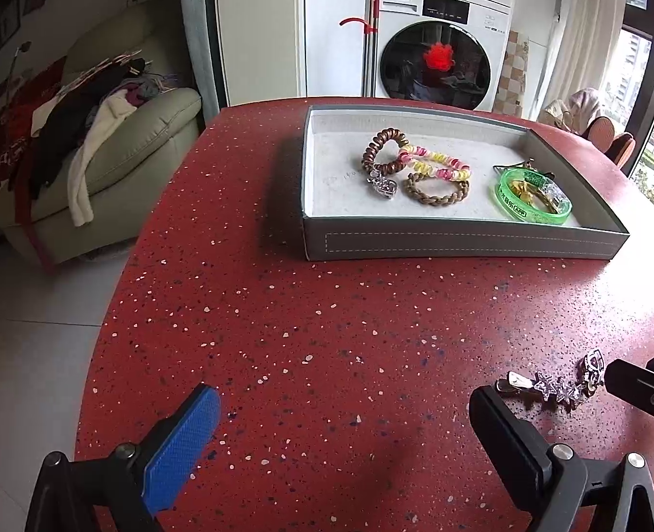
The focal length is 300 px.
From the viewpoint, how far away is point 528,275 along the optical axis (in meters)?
0.182

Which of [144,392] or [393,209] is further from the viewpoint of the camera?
[393,209]

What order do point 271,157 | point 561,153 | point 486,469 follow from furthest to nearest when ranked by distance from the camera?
point 561,153
point 271,157
point 486,469

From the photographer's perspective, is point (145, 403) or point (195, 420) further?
point (145, 403)

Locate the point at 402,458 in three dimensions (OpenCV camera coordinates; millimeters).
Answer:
(33, 86, 112)

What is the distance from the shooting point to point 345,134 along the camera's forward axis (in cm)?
32.2

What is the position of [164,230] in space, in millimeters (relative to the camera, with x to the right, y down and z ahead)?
(-138, -33, 229)

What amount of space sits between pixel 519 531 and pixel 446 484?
0.051m

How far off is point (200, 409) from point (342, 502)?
0.073m

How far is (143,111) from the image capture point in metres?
0.708

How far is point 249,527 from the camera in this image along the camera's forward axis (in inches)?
3.62

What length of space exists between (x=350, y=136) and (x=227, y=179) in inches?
5.57

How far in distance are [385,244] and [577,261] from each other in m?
0.179

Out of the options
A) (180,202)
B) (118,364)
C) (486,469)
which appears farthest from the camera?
(180,202)

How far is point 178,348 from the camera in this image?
0.155 meters

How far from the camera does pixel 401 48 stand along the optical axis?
0.983m

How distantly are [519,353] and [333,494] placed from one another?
12.8cm

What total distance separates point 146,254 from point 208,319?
95 millimetres

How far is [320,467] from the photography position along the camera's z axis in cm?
11.2

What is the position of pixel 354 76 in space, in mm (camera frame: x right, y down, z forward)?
(104, -842, 1135)

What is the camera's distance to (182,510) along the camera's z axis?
9.5 cm

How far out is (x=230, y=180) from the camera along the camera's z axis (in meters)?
0.273
